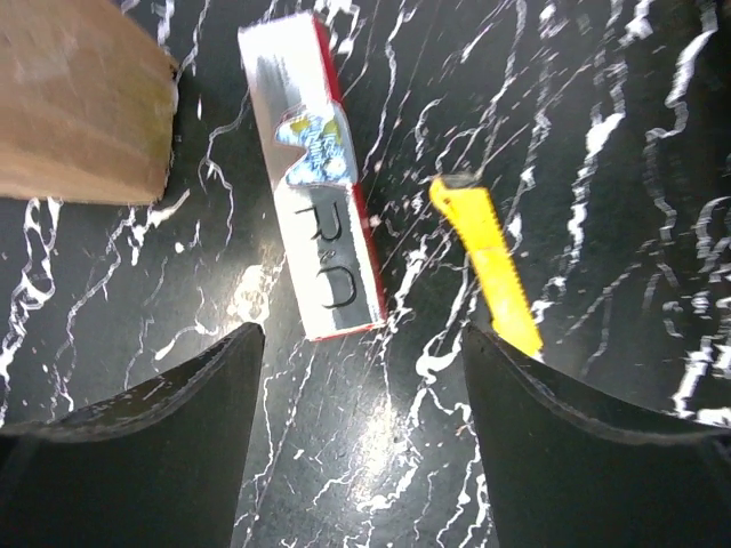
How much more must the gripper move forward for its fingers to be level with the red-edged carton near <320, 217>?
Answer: Approx. 11.3cm
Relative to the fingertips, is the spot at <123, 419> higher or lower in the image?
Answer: Lower
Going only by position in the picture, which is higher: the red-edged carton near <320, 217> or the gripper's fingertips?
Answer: The red-edged carton near <320, 217>
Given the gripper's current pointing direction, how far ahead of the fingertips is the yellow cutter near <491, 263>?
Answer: Approx. 10.7cm
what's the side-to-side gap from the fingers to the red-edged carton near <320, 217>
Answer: 2.6cm to the left
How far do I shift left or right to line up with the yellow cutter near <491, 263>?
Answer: 7.9cm to the right
